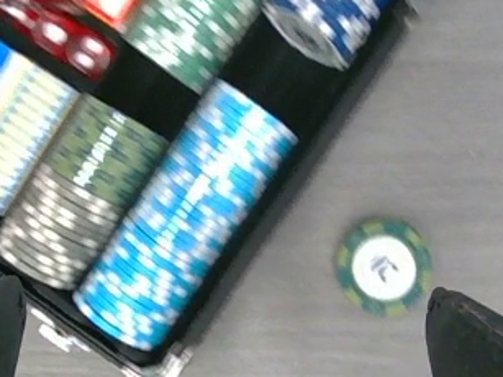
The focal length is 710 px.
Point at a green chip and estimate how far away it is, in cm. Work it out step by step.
Pixel: (380, 254)
Endpoints: (352, 299), (418, 233)
Apparent size = √((418 − 352)² + (299 − 233)²) = 93 px
Real size ≈ 4.0 cm
Distance from the camera = focal length × real size ÷ apparent size = 710 × 4.0 ÷ 93 = 30.5 cm
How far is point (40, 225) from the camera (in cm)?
28.8
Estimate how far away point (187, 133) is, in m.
0.29
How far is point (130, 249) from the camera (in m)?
0.28
